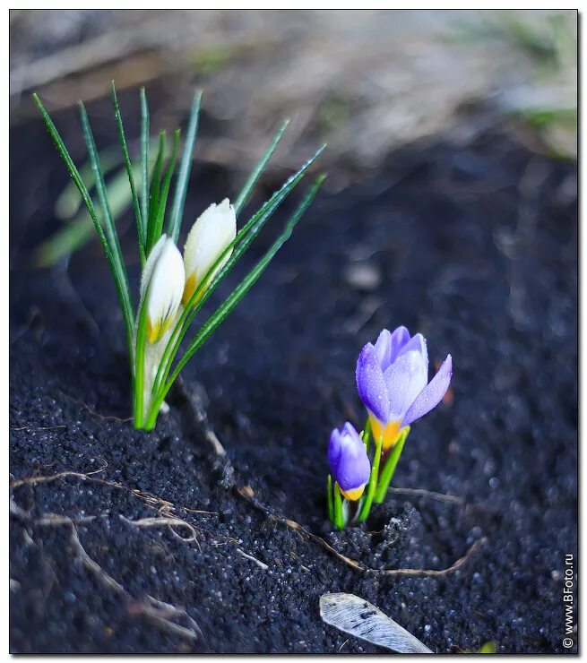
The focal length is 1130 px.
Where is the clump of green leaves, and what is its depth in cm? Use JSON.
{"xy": [162, 252], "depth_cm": 31.1}
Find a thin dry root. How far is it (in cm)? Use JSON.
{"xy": [344, 557], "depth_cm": 33.6}
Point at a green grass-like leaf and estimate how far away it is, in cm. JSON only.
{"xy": [91, 211], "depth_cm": 31.5}
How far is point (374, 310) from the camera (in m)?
0.452
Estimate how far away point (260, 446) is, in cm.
37.9
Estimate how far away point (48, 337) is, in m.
0.405
